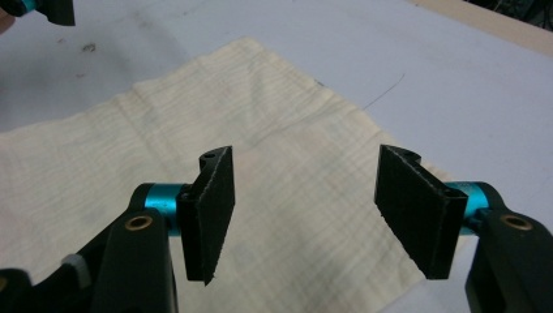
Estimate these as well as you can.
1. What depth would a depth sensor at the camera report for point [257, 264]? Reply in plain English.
Along the camera's viewing axis, point [257, 264] is 177 mm out.
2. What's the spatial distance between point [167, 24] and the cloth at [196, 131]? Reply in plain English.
Measured in 3D, the distance from point [167, 24] to the cloth at [196, 131] is 197 mm.
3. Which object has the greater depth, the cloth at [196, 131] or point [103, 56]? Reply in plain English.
Of the cloth at [196, 131] and point [103, 56], the more remote from the camera is point [103, 56].
